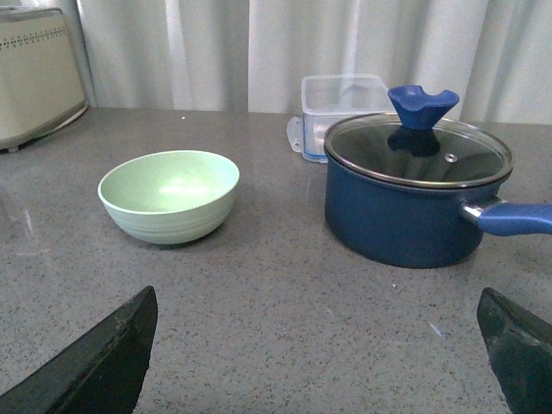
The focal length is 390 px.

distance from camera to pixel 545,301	322 millimetres
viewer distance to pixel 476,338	288 millimetres
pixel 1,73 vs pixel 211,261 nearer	Pixel 211,261
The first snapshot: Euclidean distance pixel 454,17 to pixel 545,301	504 millimetres
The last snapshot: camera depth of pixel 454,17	634 millimetres
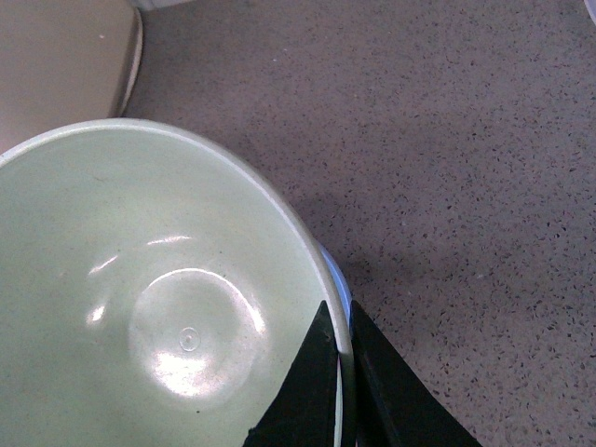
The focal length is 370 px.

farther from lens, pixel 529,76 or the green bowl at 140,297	Pixel 529,76
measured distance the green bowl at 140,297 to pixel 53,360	38 millimetres
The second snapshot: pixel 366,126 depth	271 millimetres
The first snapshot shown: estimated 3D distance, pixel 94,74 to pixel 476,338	775 millimetres
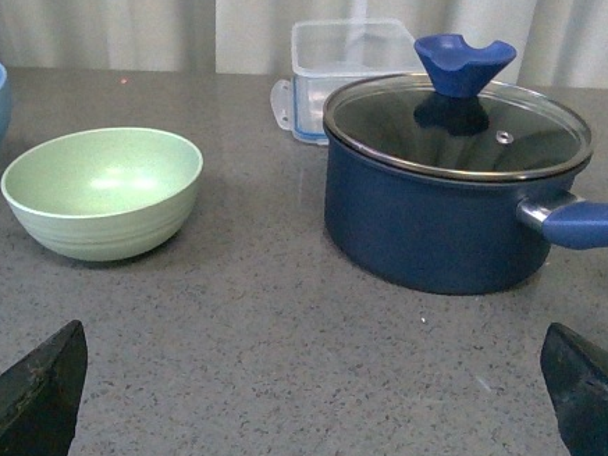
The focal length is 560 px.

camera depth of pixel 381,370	311 millimetres
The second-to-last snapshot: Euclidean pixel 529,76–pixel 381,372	267 millimetres
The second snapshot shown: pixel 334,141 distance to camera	273 millimetres
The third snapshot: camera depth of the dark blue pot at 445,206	326 millimetres
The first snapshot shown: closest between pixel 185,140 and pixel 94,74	Pixel 185,140
